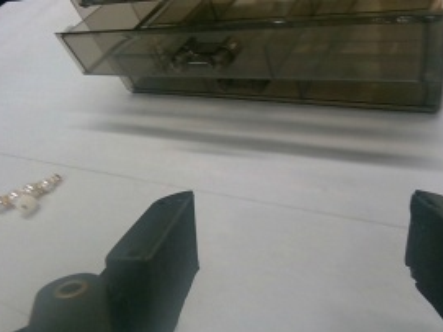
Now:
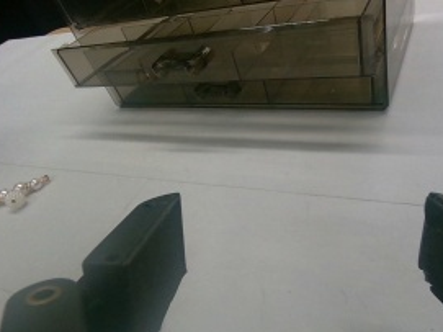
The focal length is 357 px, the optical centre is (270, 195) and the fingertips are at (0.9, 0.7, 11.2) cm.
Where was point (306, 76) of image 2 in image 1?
[349, 76]
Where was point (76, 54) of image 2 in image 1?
[82, 39]
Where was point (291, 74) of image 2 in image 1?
[332, 73]
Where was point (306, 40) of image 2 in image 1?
[353, 35]
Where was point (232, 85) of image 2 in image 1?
[262, 80]
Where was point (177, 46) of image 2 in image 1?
[199, 35]
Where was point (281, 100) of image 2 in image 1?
[316, 95]
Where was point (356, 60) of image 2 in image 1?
[413, 63]
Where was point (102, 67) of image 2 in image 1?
[112, 49]
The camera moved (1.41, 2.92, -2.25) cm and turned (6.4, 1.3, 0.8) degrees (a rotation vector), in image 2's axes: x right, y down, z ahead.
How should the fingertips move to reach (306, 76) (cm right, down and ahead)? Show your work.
Same point in image 1: (349, 76)
Lens distortion: small
Without the rotation = (349, 76) rotated by (-6.4, -1.3, -0.8) degrees = (337, 118)
Disparity in y = 118 - 76 = 42 px
Pixels from centre = 118 - 195 = -77 px
Depth = (focal length * move down - pixels from centre * move ahead) / disparity = (357 * 2.92 - (-77) * (-2.25)) / 42 = (1042.44 - 173.25) / 42 = 869.19 / 42 = 20.7 cm
Right of the camera = (x - centre x) * depth / focal length = (306 - 270) * 20.7 / 357 = 2.1 cm
Down from the camera = (y - centre y) * depth / focal length = (76 - 195) * 20.7 / 357 = -6.9 cm
Offset = (right, down, depth) - fingertips = (2.1, -6.9, 20.7) - (0.9, 0.7, 11.2) = (1.2, -7.6, 9.5) cm
Would the fingertips close on that exact spot? no
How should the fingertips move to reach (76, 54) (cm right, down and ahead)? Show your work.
Same point in image 1: (82, 39)
Lens distortion: small
Without the rotation = (82, 39) rotated by (-6.4, -1.3, -0.8) degrees = (78, 85)
Disparity in y = 85 - 54 = 31 px
Pixels from centre = 85 - 195 = -110 px
Depth = (focal length * move down - pixels from centre * move ahead) / disparity = (357 * 2.92 - (-110) * (-2.25)) / 31 = (1042.44 - 247.5) / 31 = 794.94 / 31 = 25.6 cm
Right of the camera ~ -14.2 cm
Down from the camera ~ -10.2 cm
Offset = (right, down, depth) - fingertips = (-14.2, -10.2, 25.6) - (0.9, 0.7, 11.2) = (-15.1, -10.9, 14.4) cm
Would the fingertips close on that exact spot? no
